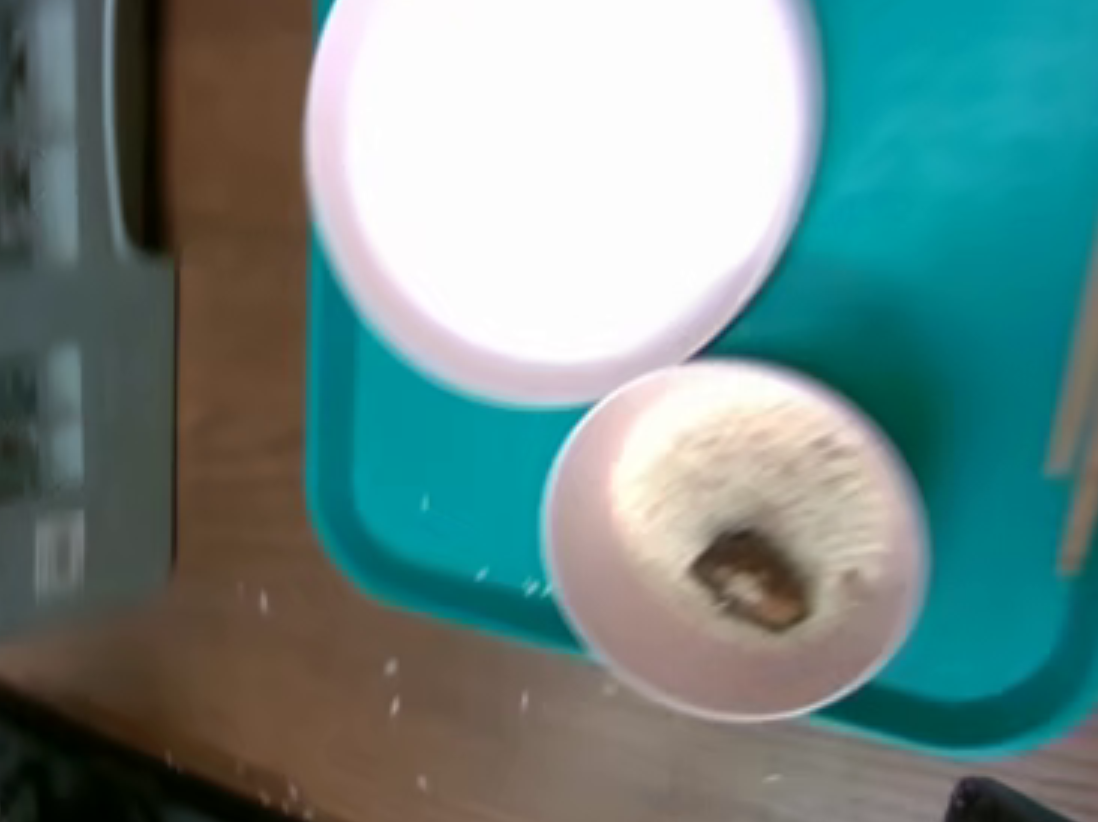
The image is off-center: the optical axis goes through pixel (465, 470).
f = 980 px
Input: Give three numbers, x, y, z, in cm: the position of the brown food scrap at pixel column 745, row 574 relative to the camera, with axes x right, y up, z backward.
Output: 9.5, -3.6, -33.1
